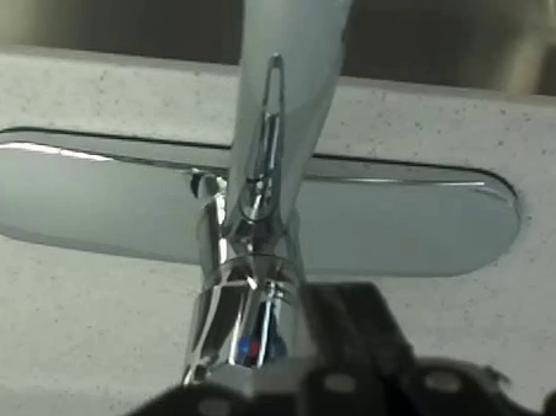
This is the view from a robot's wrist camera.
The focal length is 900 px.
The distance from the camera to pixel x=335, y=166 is 16.2in.
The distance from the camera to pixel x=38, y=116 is 15.0in.
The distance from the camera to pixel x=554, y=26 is 20.3in.
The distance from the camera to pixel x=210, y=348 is 13.2in.
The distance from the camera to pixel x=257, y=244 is 13.6in.
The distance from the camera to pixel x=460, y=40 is 20.4in.
